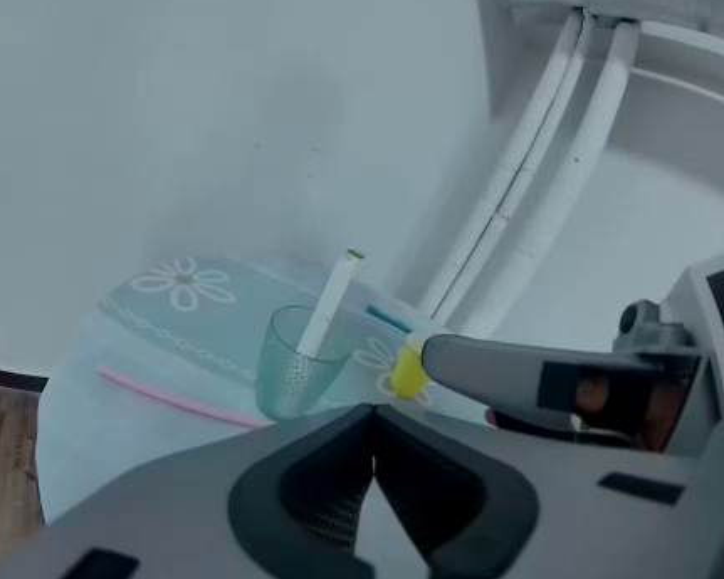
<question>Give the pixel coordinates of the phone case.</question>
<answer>no phone case visible</answer>
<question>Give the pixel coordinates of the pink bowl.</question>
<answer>no pink bowl in view</answer>
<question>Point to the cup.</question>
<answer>296,365</answer>
